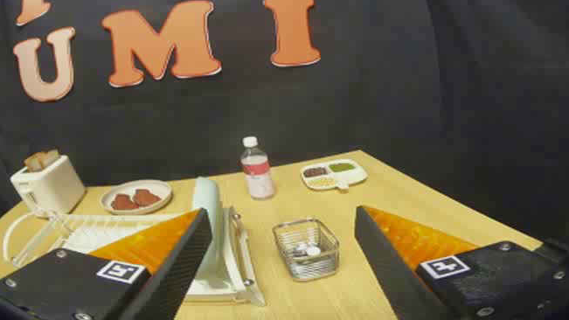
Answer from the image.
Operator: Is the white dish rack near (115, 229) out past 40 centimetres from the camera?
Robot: yes
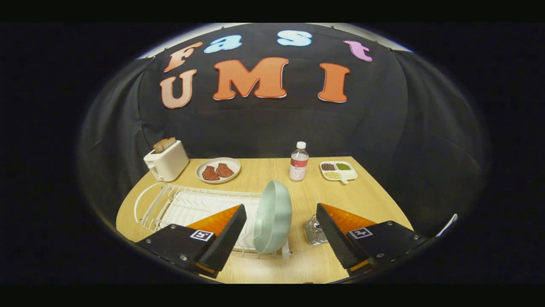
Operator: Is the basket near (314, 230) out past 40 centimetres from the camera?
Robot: no
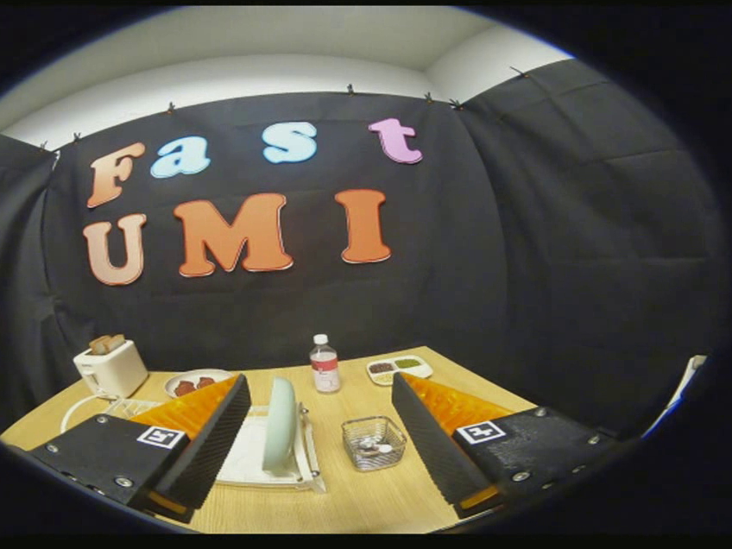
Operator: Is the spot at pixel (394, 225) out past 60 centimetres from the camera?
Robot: yes
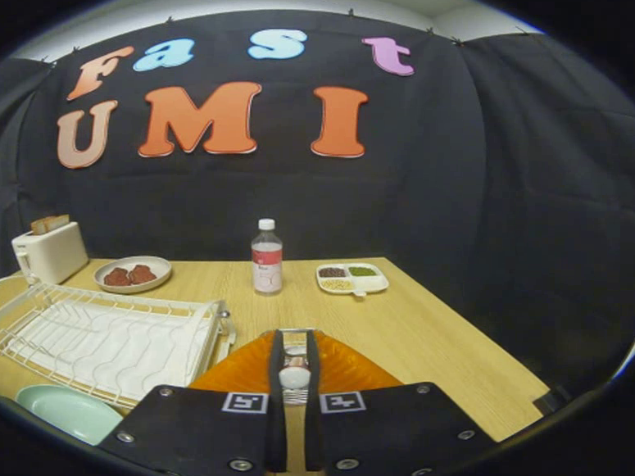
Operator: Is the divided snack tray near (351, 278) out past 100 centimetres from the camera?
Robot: no
